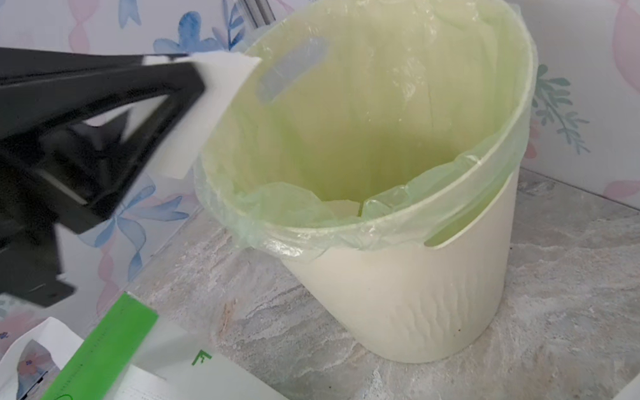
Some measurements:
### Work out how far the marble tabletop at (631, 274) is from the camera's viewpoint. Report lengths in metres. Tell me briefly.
0.457 m, roughly.

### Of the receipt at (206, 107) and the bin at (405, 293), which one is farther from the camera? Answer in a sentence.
I think the bin.

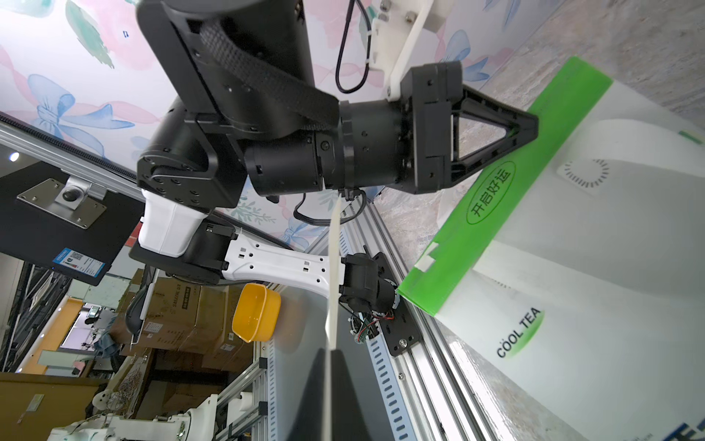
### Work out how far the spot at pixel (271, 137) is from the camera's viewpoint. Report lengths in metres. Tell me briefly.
0.141 m, roughly.

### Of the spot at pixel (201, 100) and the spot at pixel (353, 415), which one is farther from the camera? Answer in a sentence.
I think the spot at pixel (201, 100).

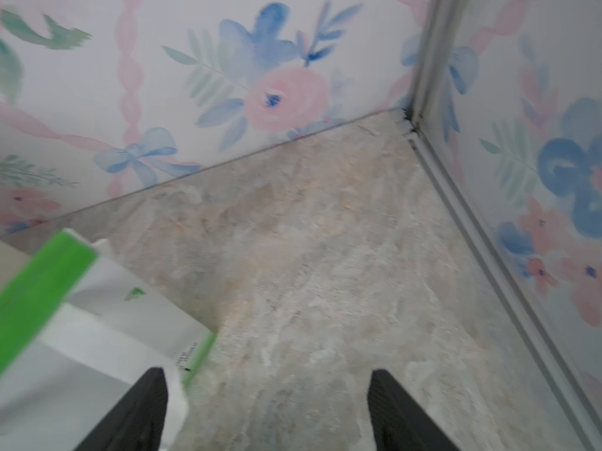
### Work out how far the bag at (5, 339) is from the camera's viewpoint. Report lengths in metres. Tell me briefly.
0.170 m, roughly.

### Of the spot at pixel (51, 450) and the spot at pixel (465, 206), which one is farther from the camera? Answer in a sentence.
I think the spot at pixel (465, 206).

